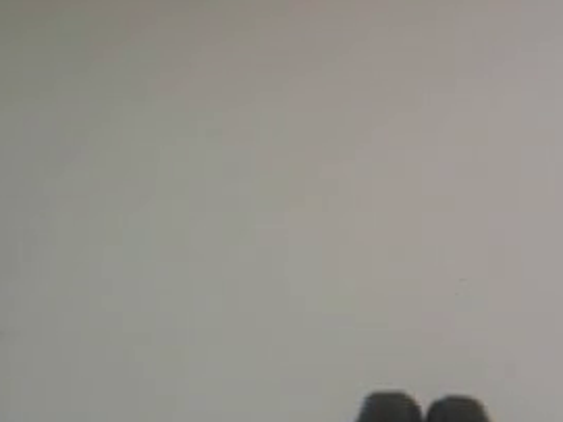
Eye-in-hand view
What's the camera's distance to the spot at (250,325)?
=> 37.8 cm from the camera.
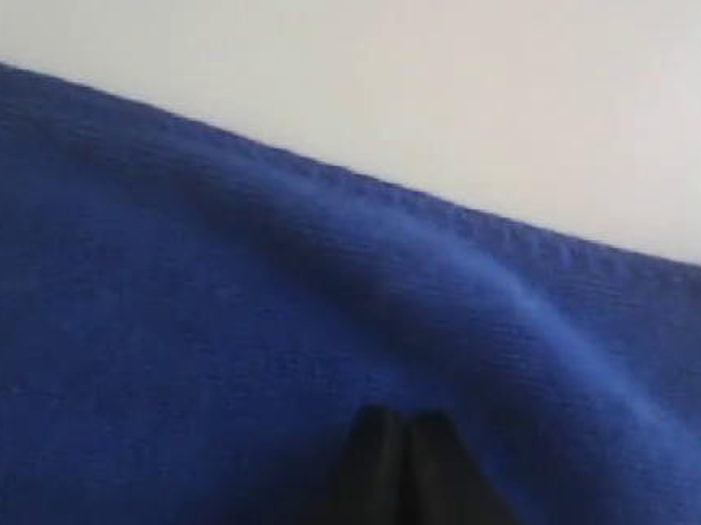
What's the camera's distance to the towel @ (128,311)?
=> 12.3 cm from the camera.
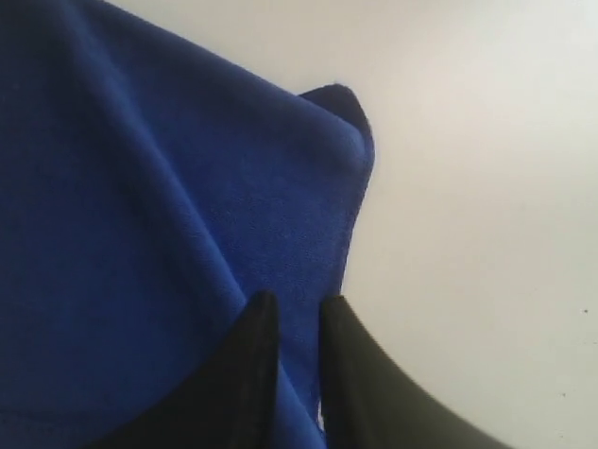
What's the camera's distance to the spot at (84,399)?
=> 21.5 cm from the camera.
